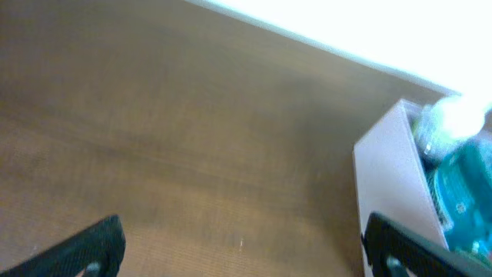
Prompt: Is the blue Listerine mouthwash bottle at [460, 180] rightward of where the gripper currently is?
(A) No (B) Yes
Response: (B) Yes

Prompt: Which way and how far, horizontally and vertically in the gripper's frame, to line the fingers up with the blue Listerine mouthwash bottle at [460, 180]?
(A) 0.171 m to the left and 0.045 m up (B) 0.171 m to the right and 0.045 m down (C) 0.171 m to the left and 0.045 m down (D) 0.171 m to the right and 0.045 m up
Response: (B) 0.171 m to the right and 0.045 m down

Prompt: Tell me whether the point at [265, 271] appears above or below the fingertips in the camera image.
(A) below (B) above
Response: (A) below

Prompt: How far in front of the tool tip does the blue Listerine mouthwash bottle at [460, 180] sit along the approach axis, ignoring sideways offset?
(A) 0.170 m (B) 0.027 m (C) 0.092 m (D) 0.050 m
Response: (C) 0.092 m

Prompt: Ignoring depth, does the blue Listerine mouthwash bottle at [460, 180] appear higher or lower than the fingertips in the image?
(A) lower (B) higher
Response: (B) higher

